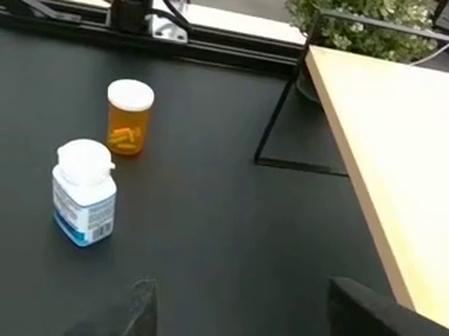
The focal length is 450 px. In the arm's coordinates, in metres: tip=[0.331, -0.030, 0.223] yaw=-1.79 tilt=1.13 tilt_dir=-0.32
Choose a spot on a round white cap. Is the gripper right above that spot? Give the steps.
Round white cap: at (83, 155)
Where the gripper would land: below the picture
Error right in the picture ≈ -0.073 m
Error up in the picture ≈ 0.215 m
Picture right, in the arm's axes = (cos(yaw), sin(yaw)) = (cos(-1.79), sin(-1.79)) = (-0.217, -0.976)
Picture up, in the arm's axes = (-sin(yaw), cos(yaw)) = (0.976, -0.217)
Move = error right * picture right + error up * picture up = -0.073 * (-0.217, -0.976) + 0.215 * (0.976, -0.217) = (0.226, 0.025) m
Goal = tip + move = (0.331, -0.030) + (0.226, 0.025) = (0.557, -0.005) m
Distance to move = sqrt(0.226^2 + 0.025^2) = 0.227 m
Lined up (within 0.02 m)? 0.227 >= 0.02, so no
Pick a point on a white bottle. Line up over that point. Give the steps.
White bottle: at (83, 188)
Where the gripper would land: below the picture
Error right in the picture ≈ -0.068 m
Error up in the picture ≈ 0.197 m
Picture right, in the arm's axes = (cos(yaw), sin(yaw)) = (cos(-1.79), sin(-1.79)) = (-0.217, -0.976)
Picture up, in the arm's axes = (-sin(yaw), cos(yaw)) = (0.976, -0.217)
Move = error right * picture right + error up * picture up = -0.068 * (-0.217, -0.976) + 0.197 * (0.976, -0.217) = (0.207, 0.024) m
Goal = tip + move = (0.331, -0.030) + (0.207, 0.024) = (0.538, -0.006) m
Distance to move = sqrt(0.207^2 + 0.024^2) = 0.208 m
Lined up before moving (within 0.02 m)? 0.208 >= 0.02, so no
